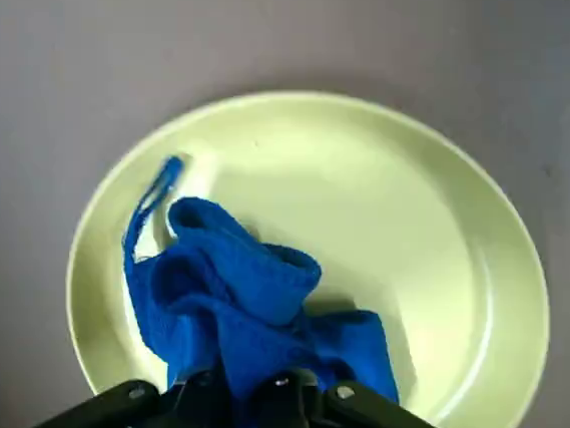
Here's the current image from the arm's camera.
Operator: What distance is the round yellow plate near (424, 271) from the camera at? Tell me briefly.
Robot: Somewhere near 15.5 cm.
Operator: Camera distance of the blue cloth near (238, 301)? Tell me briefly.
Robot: About 12.4 cm from the camera.
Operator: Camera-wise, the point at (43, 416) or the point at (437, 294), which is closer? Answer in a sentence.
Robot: The closer one is the point at (437, 294).
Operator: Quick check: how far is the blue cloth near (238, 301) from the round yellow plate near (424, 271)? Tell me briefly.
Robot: About 7.7 cm.
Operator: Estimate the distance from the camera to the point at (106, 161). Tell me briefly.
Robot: Looks like 15.8 cm.
